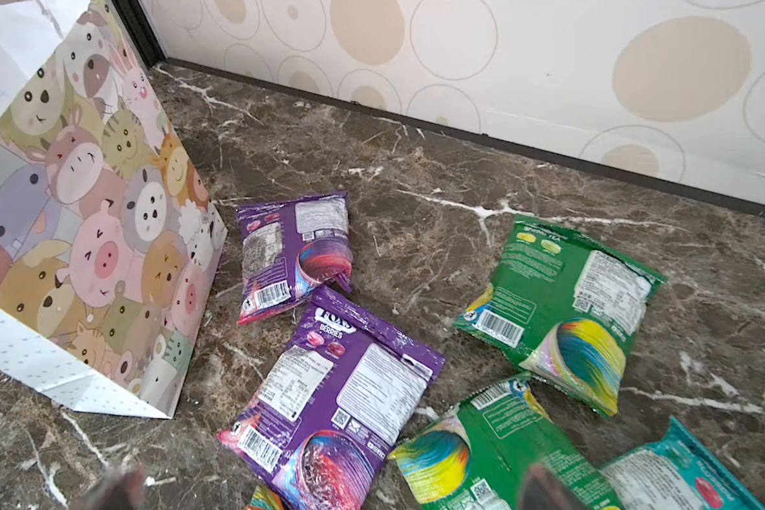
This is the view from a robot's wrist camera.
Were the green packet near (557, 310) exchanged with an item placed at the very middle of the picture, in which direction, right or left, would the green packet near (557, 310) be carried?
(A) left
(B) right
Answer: (A) left
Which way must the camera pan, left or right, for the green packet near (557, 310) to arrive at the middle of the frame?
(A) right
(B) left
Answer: (A) right
